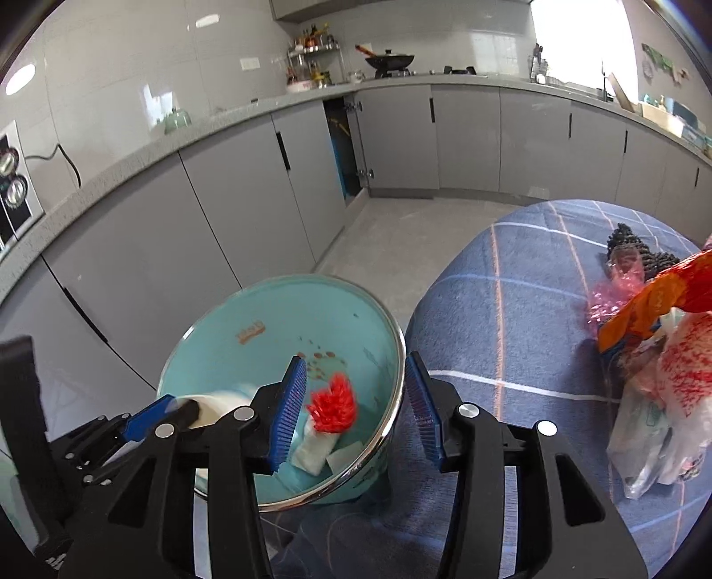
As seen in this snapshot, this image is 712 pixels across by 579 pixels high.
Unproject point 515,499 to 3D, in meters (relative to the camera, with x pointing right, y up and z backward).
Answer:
(0.077, -0.097, -0.084)

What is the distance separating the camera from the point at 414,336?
7.43 inches

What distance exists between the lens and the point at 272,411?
8.1cm

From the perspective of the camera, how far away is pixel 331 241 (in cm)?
130.2

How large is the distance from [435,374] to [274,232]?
33.23 inches

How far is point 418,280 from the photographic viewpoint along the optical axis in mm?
1123

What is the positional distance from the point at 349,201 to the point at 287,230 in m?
0.718

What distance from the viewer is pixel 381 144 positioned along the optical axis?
1478mm

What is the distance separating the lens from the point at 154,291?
1.642 feet

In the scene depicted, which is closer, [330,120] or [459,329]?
[459,329]

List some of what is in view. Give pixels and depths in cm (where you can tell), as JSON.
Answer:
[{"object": "tablecloth", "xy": [512, 311], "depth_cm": 17.0}, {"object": "cup", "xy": [219, 405]}, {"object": "red net", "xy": [333, 403]}]

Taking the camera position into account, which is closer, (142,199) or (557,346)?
(557,346)

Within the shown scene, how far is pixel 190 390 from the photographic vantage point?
0.230 m

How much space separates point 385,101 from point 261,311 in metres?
1.495

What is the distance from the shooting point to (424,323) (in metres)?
0.190

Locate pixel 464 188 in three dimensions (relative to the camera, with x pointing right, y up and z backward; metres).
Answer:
(0.685, 0.634, -1.501)

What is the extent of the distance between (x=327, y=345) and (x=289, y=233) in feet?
2.401

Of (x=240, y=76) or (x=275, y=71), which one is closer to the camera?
(x=240, y=76)
